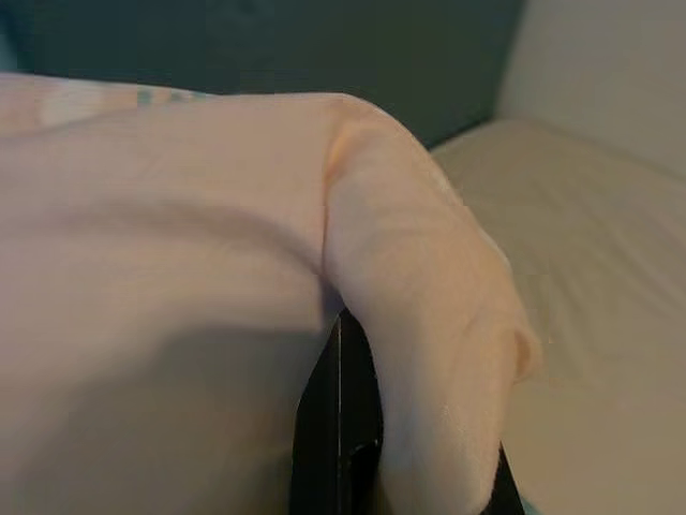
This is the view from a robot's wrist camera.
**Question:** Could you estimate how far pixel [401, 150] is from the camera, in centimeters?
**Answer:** It's about 12.5 cm away.

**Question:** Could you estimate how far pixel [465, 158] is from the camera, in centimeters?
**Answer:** It's about 83.9 cm away.

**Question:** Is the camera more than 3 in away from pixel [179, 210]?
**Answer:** yes

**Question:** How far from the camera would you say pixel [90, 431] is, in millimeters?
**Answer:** Estimated at 84 mm.

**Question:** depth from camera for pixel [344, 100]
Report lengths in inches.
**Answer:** It's about 5.3 in away.

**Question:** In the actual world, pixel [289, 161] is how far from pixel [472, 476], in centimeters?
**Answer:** About 8.9 cm.

